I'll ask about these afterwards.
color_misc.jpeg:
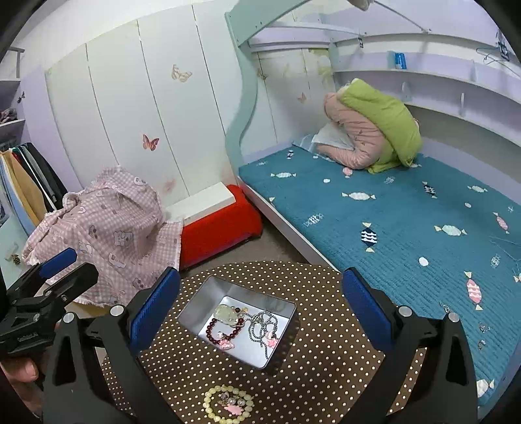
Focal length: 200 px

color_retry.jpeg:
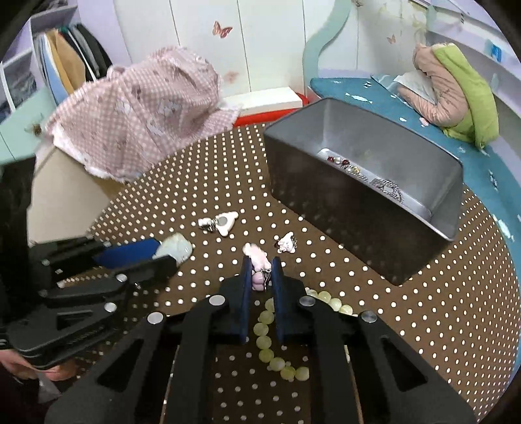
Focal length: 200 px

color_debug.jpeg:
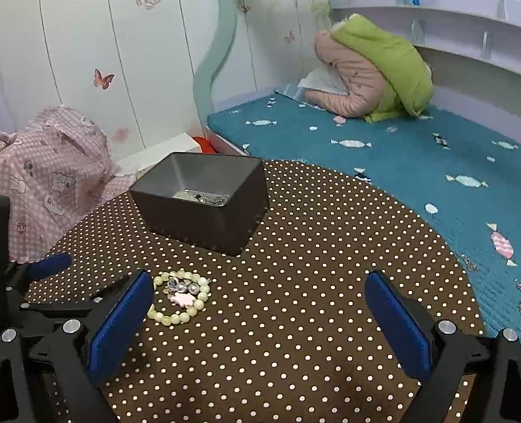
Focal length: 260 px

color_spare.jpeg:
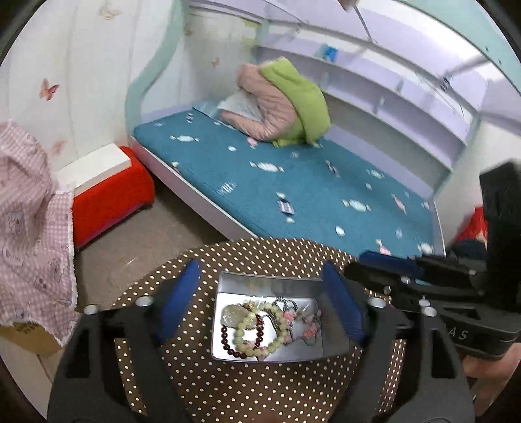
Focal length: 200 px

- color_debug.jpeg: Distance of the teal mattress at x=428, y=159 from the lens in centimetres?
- That's 84.4cm.
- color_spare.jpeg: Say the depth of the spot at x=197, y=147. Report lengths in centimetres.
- 100.4cm, roughly.
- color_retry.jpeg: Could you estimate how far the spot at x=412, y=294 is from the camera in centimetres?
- About 11.2cm from the camera.
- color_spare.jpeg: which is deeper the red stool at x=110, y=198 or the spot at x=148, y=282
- The red stool at x=110, y=198 is further away.
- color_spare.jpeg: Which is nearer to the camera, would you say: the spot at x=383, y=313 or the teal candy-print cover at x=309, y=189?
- The spot at x=383, y=313 is in front.
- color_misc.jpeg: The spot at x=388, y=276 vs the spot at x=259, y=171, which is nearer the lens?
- That would be the spot at x=388, y=276.
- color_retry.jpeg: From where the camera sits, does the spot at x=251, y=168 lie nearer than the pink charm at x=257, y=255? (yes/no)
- no
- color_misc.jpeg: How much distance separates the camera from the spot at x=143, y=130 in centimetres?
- The camera is 110.5cm from the spot at x=143, y=130.
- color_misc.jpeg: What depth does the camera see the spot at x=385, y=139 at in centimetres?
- 92.5cm.
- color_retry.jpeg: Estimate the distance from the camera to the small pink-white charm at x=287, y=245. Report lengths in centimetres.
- About 14.9cm from the camera.
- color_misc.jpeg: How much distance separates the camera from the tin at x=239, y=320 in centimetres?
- Roughly 28.2cm.
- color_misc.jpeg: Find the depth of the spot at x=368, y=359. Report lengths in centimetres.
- 18.4cm from the camera.
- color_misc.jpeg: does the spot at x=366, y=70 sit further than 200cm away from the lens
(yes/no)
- no
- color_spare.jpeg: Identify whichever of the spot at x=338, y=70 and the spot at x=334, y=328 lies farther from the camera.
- The spot at x=338, y=70 is further.
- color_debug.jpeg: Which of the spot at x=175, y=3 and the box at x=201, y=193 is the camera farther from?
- The spot at x=175, y=3 is further away.
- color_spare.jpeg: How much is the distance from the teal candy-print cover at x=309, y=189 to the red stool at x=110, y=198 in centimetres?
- Somewhere around 104.2cm.
